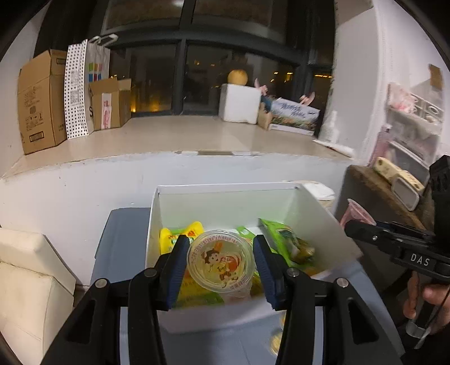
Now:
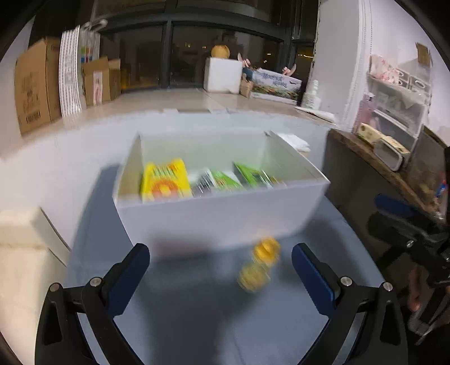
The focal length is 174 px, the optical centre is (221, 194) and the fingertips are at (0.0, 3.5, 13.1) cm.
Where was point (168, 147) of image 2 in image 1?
[190, 203]
